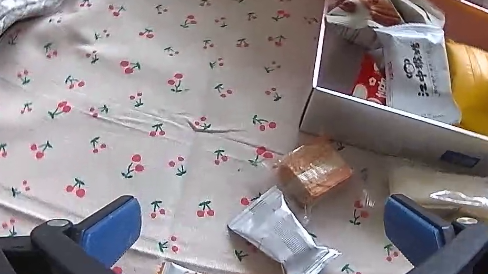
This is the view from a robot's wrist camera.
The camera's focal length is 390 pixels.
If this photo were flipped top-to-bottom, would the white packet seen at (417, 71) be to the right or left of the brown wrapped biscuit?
right
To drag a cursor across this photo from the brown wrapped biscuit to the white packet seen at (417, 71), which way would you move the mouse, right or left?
right
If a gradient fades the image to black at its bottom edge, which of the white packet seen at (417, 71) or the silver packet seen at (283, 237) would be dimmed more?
the silver packet
